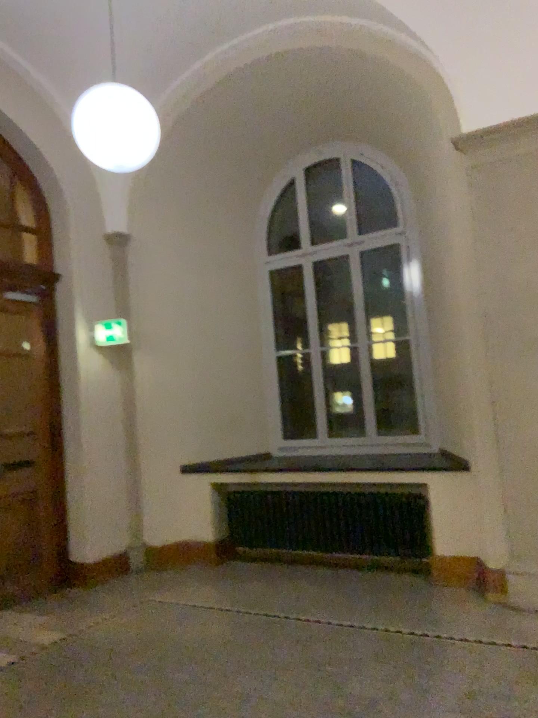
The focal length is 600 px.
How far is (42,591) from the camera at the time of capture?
4.89 meters

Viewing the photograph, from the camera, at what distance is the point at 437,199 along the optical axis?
4.52m

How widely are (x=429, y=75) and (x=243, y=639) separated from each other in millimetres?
4058

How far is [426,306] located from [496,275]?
0.89m

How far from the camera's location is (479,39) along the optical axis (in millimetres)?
4121

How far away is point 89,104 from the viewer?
3.38 meters

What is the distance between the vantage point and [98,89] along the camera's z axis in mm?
3441

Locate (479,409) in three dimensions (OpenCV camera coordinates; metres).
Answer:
(1.48, 0.41, 4.22)

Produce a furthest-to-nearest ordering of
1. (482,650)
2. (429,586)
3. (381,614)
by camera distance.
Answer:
(429,586) → (381,614) → (482,650)

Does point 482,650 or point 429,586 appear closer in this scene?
point 482,650

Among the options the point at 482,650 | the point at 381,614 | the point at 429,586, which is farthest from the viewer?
the point at 429,586

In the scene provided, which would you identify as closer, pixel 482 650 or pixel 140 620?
pixel 482 650

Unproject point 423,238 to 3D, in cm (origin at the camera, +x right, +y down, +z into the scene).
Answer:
(123, -89, 474)

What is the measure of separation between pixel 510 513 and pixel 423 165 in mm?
2575

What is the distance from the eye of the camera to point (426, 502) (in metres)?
4.82

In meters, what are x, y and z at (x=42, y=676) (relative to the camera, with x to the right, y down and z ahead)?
(-1.30, 1.86, 3.45)

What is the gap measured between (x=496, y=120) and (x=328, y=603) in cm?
355

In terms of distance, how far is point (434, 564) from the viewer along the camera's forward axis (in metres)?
4.71

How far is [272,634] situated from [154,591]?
1.34m

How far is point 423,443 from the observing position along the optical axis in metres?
4.96

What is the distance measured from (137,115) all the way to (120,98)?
0.41ft

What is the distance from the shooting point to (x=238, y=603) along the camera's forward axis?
434cm
